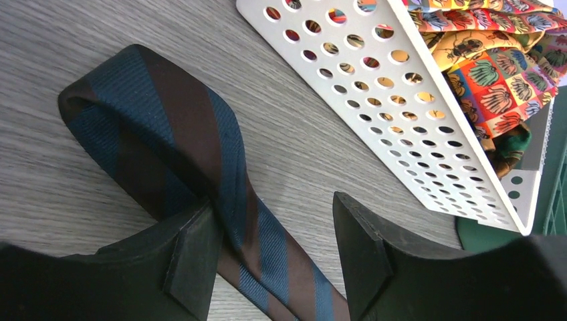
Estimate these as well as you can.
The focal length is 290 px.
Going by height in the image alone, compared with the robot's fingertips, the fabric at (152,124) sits higher.
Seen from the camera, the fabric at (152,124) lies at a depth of 11 cm.
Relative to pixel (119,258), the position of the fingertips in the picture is higher.
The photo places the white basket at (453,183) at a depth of 22 cm.
